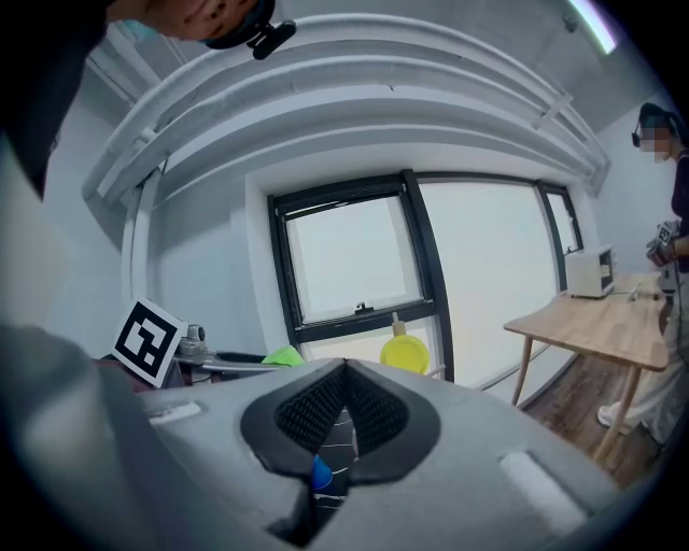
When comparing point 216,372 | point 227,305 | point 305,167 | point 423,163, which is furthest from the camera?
point 423,163

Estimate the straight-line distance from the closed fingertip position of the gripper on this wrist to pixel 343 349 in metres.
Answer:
0.96

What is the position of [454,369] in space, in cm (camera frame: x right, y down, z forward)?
(78.3, 66.6, 94.4)

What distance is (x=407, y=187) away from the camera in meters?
0.93

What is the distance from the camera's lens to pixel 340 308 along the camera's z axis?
1.02 metres

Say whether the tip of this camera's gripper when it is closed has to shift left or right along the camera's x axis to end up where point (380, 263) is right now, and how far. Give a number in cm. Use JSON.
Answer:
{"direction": "right", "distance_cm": 22.9}

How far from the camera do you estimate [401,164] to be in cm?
87.3

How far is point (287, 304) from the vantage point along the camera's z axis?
0.91 metres

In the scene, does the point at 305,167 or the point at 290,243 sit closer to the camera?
the point at 305,167

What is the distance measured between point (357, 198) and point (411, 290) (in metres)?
0.68

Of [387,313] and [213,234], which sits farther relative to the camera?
[387,313]

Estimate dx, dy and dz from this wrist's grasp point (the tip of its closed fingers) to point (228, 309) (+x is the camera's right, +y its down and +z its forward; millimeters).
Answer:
(-532, 96, 541)

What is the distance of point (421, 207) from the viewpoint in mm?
913

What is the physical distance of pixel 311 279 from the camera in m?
1.02

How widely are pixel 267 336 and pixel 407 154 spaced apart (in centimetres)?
121.6

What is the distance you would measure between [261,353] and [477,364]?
1.45 metres

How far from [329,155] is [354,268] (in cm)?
66.1

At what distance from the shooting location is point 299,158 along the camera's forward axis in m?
0.69

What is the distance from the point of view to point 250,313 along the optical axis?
0.64m

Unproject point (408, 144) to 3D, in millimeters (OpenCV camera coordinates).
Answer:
(336, -710, 696)

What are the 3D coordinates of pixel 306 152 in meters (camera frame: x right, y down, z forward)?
(-0.197, -0.624, 0.682)

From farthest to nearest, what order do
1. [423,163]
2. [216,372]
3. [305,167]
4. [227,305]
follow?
[423,163]
[305,167]
[227,305]
[216,372]

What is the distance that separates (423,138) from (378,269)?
825 millimetres

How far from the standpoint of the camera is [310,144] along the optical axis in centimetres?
68.5

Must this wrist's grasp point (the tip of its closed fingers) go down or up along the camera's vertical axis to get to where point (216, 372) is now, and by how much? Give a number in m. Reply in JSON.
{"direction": "down", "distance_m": 0.040}

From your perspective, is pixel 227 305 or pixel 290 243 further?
pixel 290 243

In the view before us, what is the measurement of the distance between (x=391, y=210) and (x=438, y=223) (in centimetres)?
33.8
